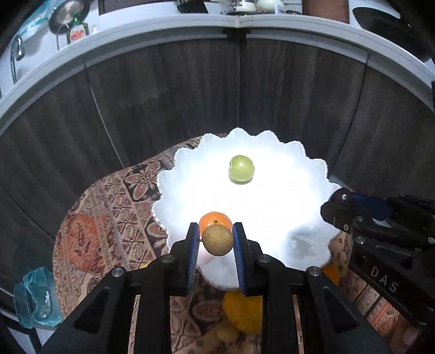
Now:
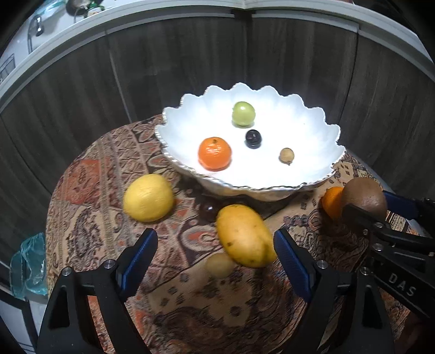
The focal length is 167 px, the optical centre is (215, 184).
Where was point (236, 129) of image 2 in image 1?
[234, 186]
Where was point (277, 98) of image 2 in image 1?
[277, 145]
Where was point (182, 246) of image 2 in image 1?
[194, 318]
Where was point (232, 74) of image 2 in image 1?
[225, 101]
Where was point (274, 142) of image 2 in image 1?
[273, 201]
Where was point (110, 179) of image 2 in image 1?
[111, 246]
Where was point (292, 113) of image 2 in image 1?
[293, 162]
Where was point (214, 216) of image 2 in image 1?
[220, 295]
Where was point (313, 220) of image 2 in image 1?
hidden
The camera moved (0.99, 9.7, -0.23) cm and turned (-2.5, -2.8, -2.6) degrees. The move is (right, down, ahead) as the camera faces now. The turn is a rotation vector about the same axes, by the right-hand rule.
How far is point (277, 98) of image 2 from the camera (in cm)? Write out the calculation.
Same point in image 1: (277, 145)
Lens distortion: too large to triangulate
Depth by eye ≈ 30.1 cm
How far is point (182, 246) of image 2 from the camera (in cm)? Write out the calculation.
Same point in image 1: (194, 318)
Lens distortion: too large to triangulate
Depth by eye ≈ 17.7 cm
